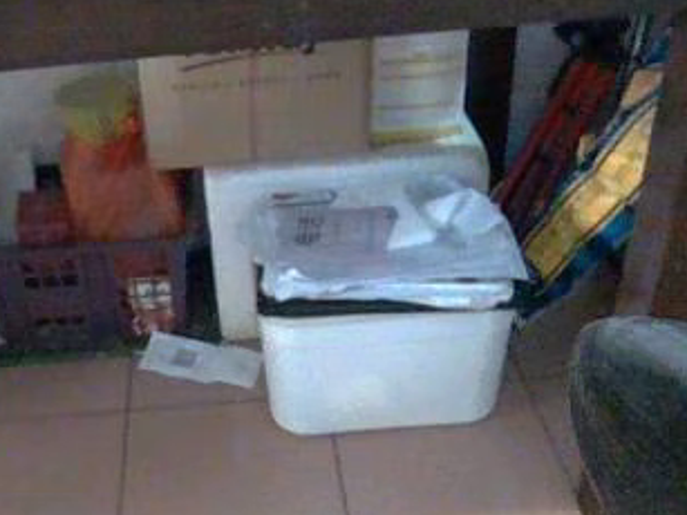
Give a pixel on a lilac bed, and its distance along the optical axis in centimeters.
not in the image

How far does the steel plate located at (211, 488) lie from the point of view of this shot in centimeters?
not found

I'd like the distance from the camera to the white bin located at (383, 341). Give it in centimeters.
108

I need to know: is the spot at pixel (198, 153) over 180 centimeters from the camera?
no

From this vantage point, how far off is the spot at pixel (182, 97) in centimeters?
114

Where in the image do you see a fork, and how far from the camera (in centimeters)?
not visible

